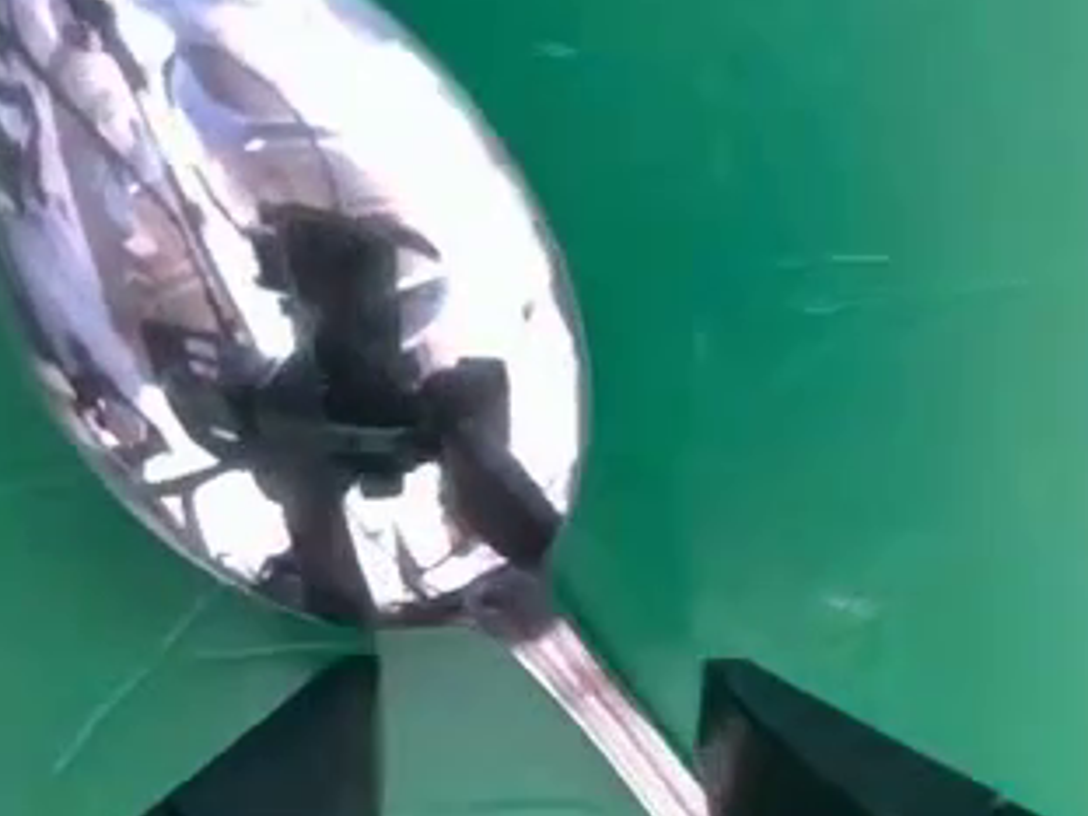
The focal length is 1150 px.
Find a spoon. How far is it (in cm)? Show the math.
Location: (295, 306)
Endpoints: (196, 562), (567, 292)
Span in the image = sqrt((567 - 196)**2 + (562 - 292)**2) = 459 px
True span ~ 3.9 cm
Depth = focal length * true span / span in the image = 1150 * 3.9 / 459 = 9.8 cm
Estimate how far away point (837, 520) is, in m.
0.118
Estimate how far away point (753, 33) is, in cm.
9.7
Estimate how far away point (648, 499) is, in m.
0.114
